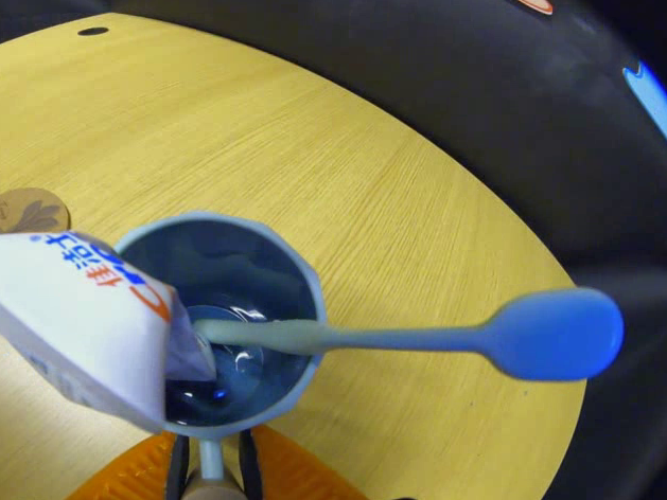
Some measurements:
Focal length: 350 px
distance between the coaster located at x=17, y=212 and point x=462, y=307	365 millimeters
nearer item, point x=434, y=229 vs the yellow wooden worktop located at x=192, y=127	the yellow wooden worktop located at x=192, y=127
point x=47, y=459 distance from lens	96 millimeters
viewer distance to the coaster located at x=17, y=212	158 millimeters
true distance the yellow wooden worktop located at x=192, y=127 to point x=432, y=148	308 millimeters
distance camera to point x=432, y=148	436 millimeters
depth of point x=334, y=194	293 millimeters
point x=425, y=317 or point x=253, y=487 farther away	point x=425, y=317
